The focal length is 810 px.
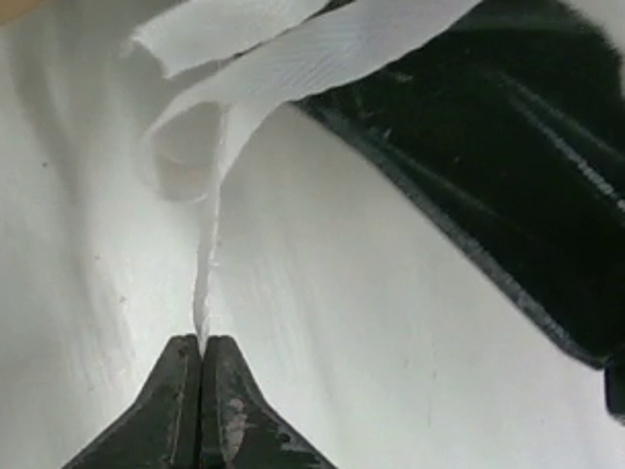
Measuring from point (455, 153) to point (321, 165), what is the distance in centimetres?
12.5

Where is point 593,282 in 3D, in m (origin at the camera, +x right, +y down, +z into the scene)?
(0.045, 0.008, 0.137)

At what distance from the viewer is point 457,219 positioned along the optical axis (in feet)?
0.451

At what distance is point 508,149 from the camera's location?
0.130 m

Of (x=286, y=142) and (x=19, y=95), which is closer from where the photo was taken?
(x=19, y=95)

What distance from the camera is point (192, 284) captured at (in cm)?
19.5

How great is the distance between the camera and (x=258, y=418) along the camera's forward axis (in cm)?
10.2

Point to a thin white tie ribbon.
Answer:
(305,27)

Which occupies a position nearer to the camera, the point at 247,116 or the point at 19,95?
the point at 247,116

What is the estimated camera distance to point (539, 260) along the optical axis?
0.138m

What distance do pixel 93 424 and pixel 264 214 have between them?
84mm

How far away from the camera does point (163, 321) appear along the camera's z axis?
0.185 metres

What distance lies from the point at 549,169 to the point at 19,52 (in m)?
0.106

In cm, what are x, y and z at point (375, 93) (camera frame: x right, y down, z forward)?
(1.0, -2.2, 13.1)

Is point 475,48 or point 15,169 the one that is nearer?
point 475,48

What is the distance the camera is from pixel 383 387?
0.870 feet

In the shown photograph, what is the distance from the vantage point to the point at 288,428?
0.324 ft

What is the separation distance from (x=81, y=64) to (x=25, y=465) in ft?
0.287
